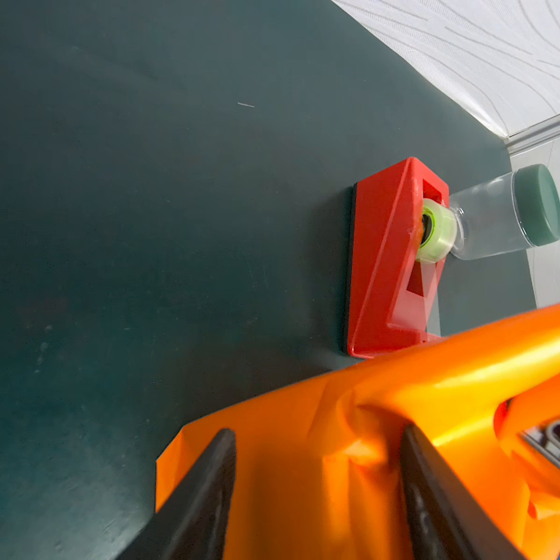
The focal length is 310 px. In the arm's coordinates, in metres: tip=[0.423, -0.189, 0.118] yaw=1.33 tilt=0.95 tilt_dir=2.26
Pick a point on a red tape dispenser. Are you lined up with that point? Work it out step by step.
Red tape dispenser: at (387, 262)
Going straight down, the gripper lands at: (315, 451)
Offset right in the picture ≈ 0.130 m
Offset up in the picture ≈ 0.092 m
Picture right, in the arm's axes = (cos(yaw), sin(yaw)) = (cos(1.33), sin(1.33)) = (0.238, 0.971)
Picture up, in the arm's axes = (-sin(yaw), cos(yaw)) = (-0.971, 0.238)
Move = offset right × picture right + offset up × picture up = 0.130 × (0.238, 0.971) + 0.092 × (-0.971, 0.238) = (-0.058, 0.148) m
Target = tip + move = (0.423, -0.189) + (-0.058, 0.148) = (0.365, -0.041) m
Distance to move = √((-0.058)² + 0.148²) = 0.159 m
Lined up (within 0.02 m)? 0.159 ≥ 0.02, so no
